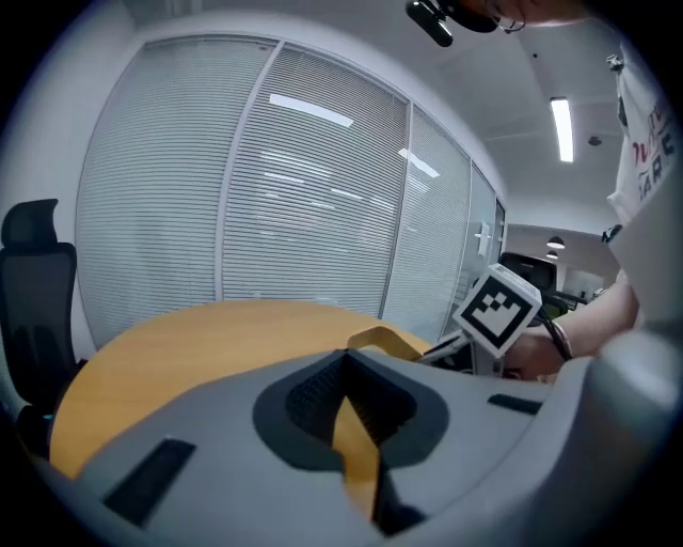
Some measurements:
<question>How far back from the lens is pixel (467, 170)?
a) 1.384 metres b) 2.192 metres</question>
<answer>a)</answer>
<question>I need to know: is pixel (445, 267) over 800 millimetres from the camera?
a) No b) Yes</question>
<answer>b)</answer>
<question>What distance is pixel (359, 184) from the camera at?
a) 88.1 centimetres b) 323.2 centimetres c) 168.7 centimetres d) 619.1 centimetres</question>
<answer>a)</answer>
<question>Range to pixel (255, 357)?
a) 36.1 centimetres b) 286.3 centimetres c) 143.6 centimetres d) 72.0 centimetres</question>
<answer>a)</answer>
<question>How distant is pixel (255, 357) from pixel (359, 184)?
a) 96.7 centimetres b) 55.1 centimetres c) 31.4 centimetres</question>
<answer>a)</answer>
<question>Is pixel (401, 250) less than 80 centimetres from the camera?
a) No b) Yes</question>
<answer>a)</answer>
